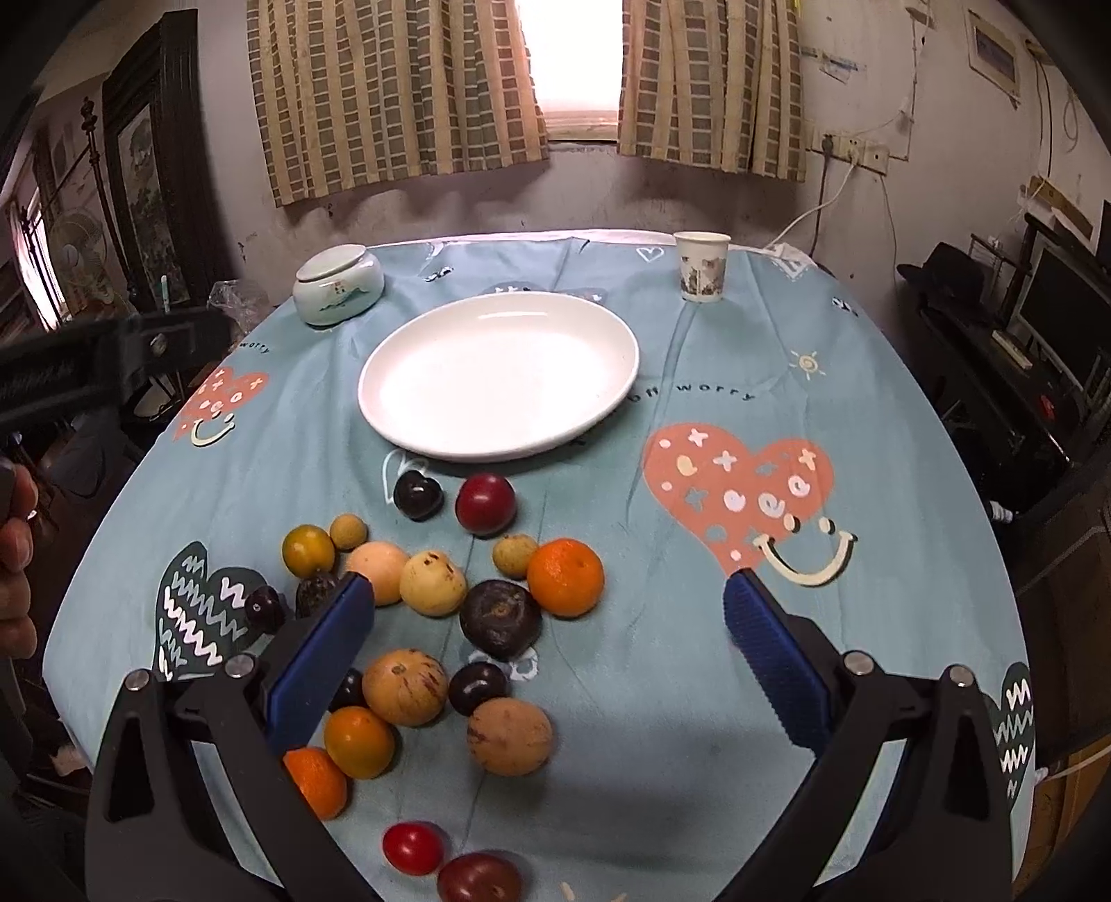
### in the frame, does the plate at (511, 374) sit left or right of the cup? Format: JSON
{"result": "left"}

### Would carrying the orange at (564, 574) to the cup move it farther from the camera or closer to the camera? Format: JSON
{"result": "farther"}

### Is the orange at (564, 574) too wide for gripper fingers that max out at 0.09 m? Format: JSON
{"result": false}

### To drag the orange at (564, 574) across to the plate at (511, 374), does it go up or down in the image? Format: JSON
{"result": "up"}

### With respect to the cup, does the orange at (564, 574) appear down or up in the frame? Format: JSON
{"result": "down"}

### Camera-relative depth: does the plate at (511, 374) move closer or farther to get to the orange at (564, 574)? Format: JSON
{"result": "closer"}

